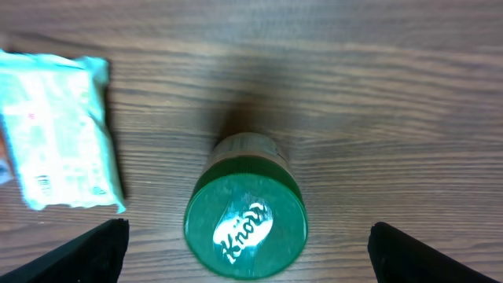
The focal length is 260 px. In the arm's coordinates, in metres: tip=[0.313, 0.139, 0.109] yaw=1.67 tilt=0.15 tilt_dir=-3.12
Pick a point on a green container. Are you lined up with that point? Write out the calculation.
Green container: at (247, 216)
Where the gripper would land: (248, 197)
Gap right in the picture: about 0.000 m
Gap up in the picture: about -0.009 m
Picture right, in the arm's axes = (cos(yaw), sin(yaw)) = (cos(1.67), sin(1.67)) = (-0.099, 0.995)
Picture up, in the arm's axes = (-sin(yaw), cos(yaw)) = (-0.995, -0.099)
Move = gap right * picture right + gap up * picture up = 0.000 * (-0.099, 0.995) + (-0.009) * (-0.995, -0.099) = (0.009, 0.001) m
New position = tip + move = (0.313, 0.139) + (0.009, 0.001) = (0.322, 0.140) m
Distance to move = sqrt(0.009^2 + 0.001^2) = 0.009 m
Lined up (within 0.02 m)? 0.009 < 0.02, so yes
